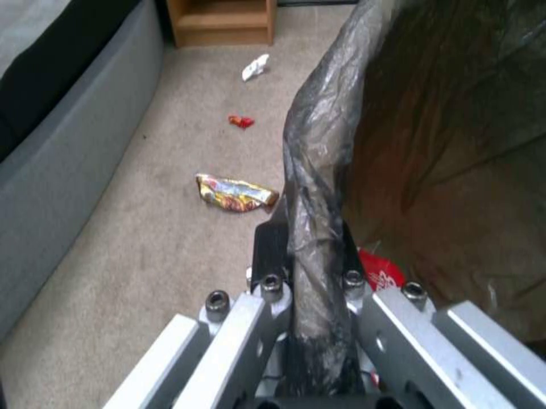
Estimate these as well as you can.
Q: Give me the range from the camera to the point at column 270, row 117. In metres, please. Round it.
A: 0.88 m.
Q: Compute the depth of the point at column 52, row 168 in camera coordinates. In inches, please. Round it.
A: 24 in.
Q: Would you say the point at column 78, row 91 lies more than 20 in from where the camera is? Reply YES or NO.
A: YES.
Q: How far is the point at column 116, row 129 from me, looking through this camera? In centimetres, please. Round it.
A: 78 cm.
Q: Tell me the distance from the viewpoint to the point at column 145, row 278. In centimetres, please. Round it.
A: 61 cm.
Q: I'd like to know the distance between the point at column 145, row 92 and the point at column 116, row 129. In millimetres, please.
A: 182 mm.
